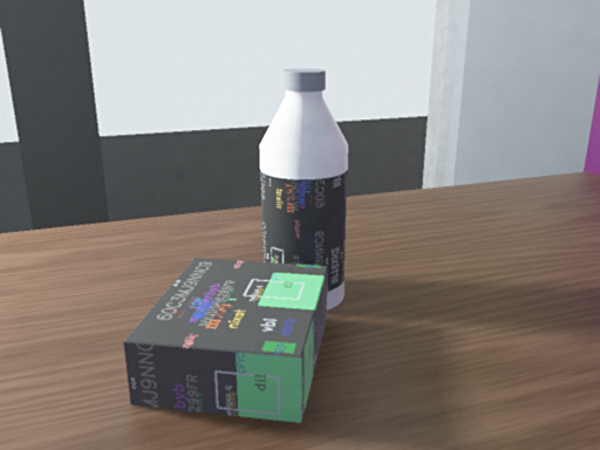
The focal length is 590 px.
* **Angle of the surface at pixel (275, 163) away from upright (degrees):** 0
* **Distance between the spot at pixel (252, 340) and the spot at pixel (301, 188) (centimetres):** 13
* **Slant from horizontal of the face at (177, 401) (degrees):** 90
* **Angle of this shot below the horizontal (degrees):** 20
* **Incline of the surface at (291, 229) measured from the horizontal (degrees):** 90
